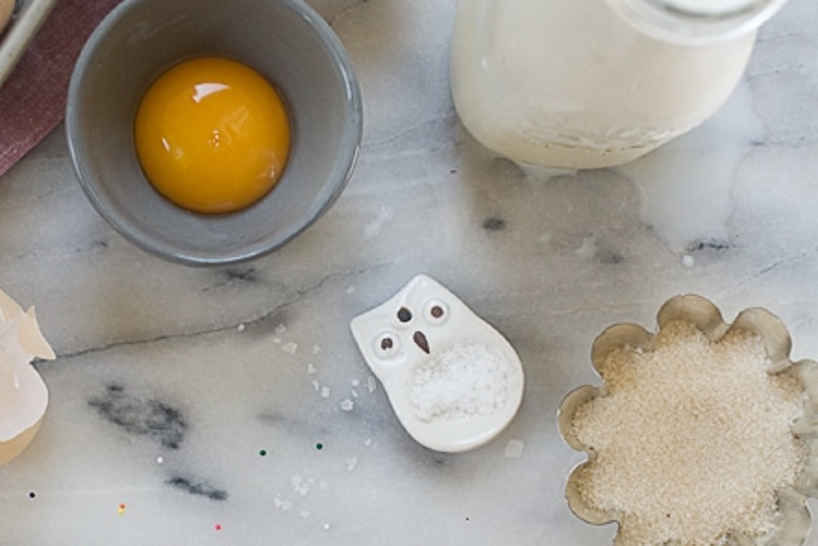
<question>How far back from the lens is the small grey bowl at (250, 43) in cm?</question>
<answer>Roughly 48 centimetres.</answer>
